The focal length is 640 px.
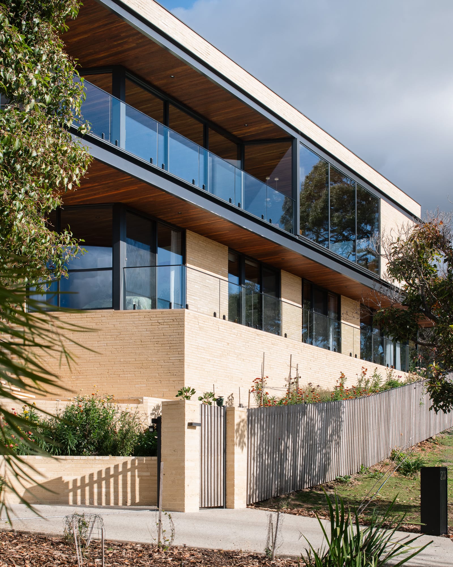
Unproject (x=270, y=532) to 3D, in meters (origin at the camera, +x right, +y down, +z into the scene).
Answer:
(0.56, 3.18, 8.23)

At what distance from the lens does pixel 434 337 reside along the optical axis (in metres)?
13.3

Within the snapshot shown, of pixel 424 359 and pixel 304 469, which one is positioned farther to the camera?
pixel 424 359

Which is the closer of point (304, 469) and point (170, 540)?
point (170, 540)

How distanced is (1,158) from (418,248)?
859 cm

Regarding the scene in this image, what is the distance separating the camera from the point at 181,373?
15.3 m

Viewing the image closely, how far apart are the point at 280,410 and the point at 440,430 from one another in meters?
10.7

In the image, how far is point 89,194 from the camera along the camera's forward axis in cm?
1634

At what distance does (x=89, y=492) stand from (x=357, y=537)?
7043mm

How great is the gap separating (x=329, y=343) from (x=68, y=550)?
16616 millimetres

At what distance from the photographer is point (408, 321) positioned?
512 inches

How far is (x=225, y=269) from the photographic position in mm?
20500

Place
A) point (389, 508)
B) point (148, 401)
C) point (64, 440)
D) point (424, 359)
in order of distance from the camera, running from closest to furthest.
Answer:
point (389, 508), point (64, 440), point (148, 401), point (424, 359)

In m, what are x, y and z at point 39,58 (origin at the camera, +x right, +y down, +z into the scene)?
(-2.47, -2.97, 8.53)

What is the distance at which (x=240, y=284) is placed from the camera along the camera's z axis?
21.4m

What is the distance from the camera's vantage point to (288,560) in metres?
7.59

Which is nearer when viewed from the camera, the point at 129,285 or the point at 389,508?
the point at 389,508

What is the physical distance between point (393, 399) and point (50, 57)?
13.8m

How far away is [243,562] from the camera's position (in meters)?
7.43

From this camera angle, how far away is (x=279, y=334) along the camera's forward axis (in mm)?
19922

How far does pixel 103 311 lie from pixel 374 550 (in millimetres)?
11522

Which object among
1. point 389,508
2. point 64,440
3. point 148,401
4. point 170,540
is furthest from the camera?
point 148,401

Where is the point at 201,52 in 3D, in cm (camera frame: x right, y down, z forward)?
(-67, -624, 1739)
